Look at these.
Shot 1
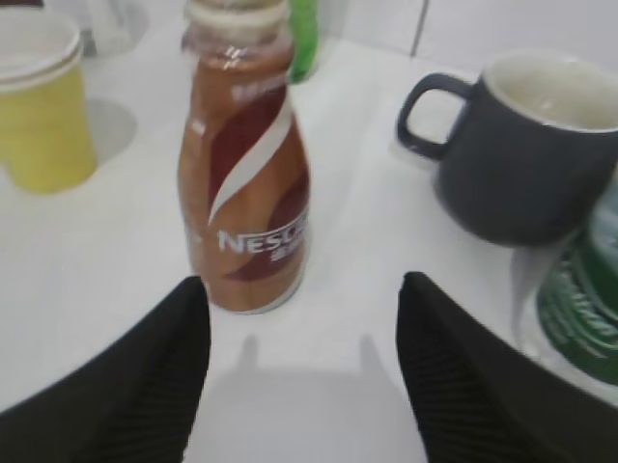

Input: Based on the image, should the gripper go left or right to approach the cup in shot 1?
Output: right
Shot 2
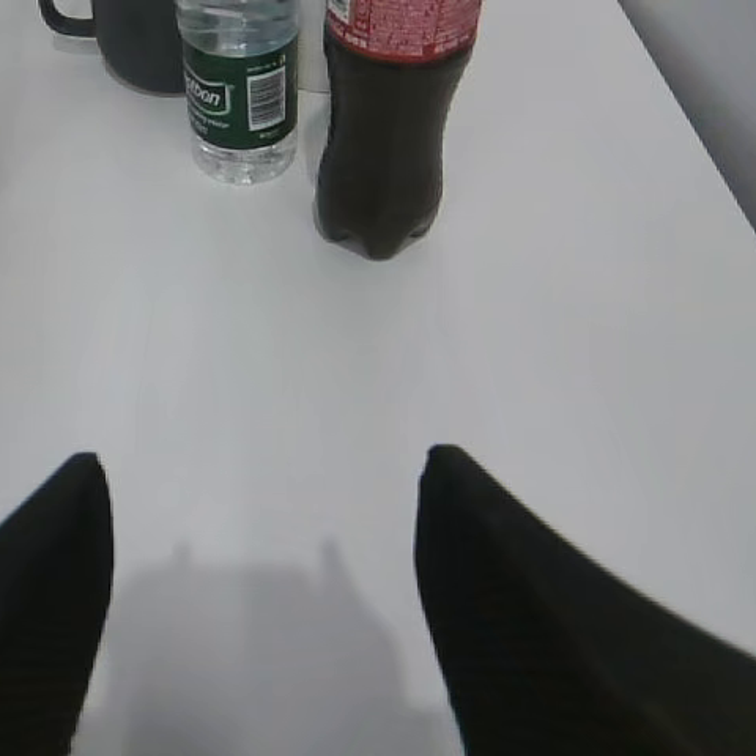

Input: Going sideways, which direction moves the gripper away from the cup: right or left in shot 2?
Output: right
